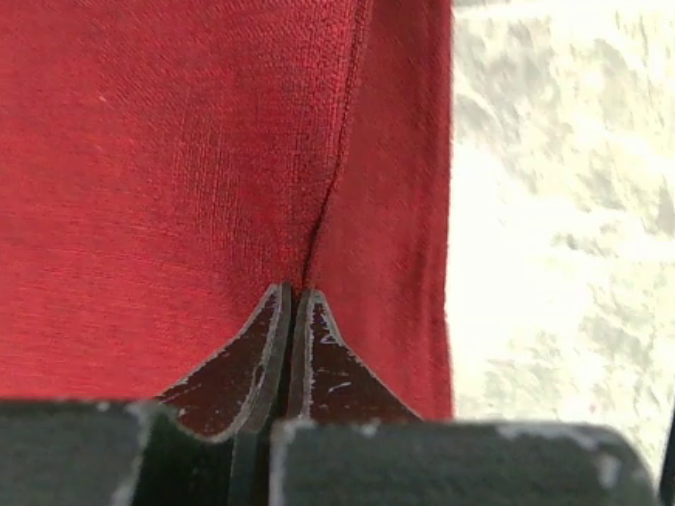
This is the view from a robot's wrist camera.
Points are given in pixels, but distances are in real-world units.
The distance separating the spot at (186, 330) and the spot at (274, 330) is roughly 101 millimetres.
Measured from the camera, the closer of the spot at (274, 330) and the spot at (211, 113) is the spot at (274, 330).
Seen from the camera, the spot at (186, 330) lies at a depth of 205 millimetres.
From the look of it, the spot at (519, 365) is 229 millimetres from the camera.
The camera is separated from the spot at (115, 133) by 194 millimetres.
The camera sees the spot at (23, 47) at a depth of 190 millimetres.
